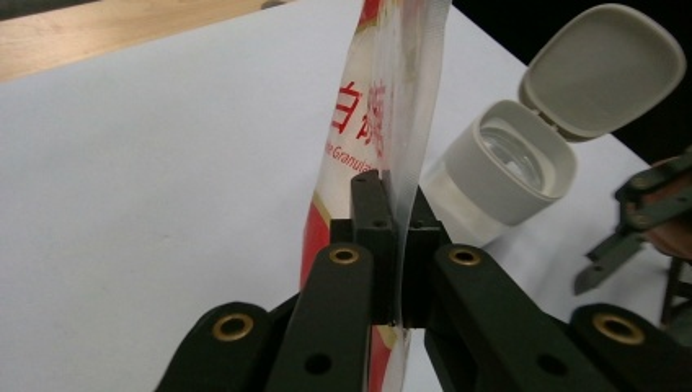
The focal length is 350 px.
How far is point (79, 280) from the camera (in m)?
0.196
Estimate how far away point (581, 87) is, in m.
0.239
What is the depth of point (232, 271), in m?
0.227
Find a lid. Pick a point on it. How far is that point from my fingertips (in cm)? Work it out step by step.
Where the fingertips would meet: at (378, 216), depth ~ 11.2 cm
Lid: at (606, 69), depth ~ 22.5 cm
Ahead = object depth - fingertip depth = 22.5 - 11.2 = 11.3 cm
Right of the fingertips ~ 15.8 cm
Down from the fingertips ~ -8.8 cm
Straight-line distance = sqrt(ahead**2 + right**2 + down**2) = sqrt(11.3**2 + 15.8**2 + (-8.8)**2) = 21.3 cm
